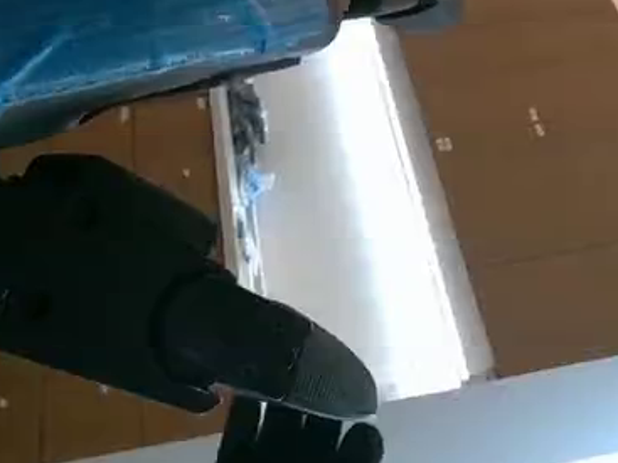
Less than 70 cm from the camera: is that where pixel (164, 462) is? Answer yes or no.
No
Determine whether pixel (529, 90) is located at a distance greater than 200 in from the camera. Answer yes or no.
No
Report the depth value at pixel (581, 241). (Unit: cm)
199.5 cm
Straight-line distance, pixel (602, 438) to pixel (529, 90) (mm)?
1550 mm
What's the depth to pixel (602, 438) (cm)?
101.4 cm
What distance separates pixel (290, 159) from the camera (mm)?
2450 mm
